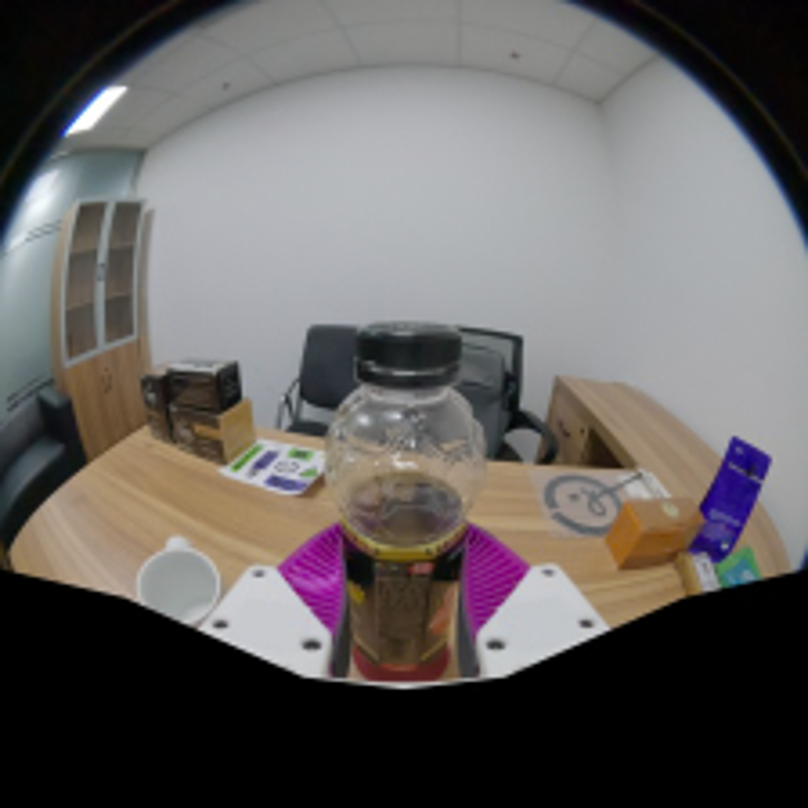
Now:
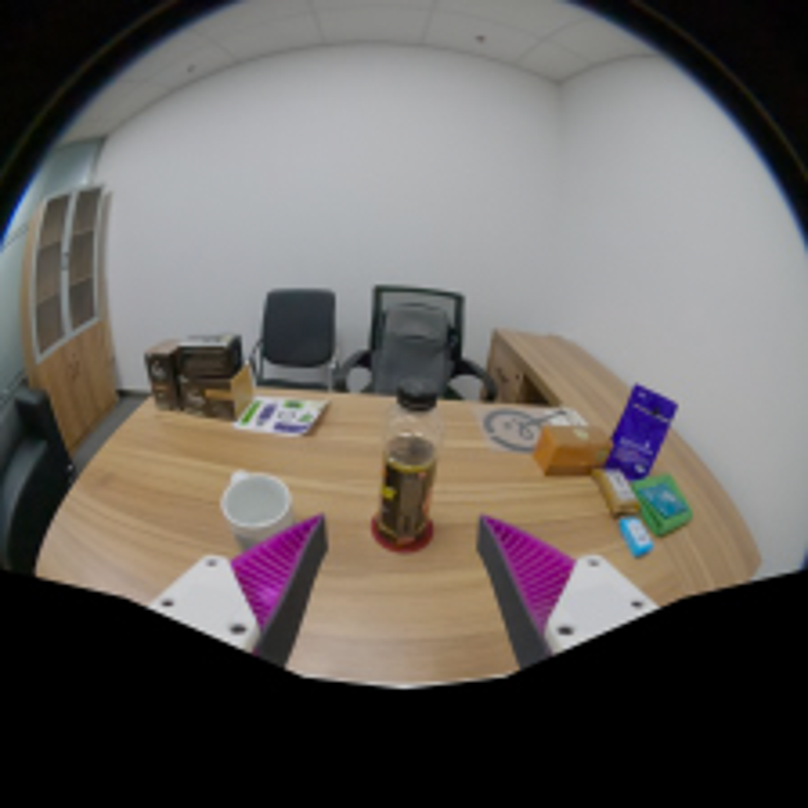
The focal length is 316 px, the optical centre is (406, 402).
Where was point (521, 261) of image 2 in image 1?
[583, 300]
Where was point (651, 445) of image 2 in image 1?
[740, 514]
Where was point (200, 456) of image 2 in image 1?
[172, 500]
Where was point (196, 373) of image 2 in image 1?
[185, 402]
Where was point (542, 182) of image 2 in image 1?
[599, 211]
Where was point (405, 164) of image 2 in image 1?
[455, 192]
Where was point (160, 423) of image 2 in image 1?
[148, 454]
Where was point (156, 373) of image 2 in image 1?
[149, 397]
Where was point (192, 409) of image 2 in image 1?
[184, 444]
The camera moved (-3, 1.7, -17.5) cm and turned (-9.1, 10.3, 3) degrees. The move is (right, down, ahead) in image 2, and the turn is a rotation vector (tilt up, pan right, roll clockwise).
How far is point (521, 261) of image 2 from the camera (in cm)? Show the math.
In image 1: (583, 300)
Lens distortion: too large to triangulate
Estimated depth ≈ 158.9 cm
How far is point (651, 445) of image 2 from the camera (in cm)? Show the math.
In image 1: (740, 514)
Lens distortion: too large to triangulate
Estimated depth ≈ 51.8 cm
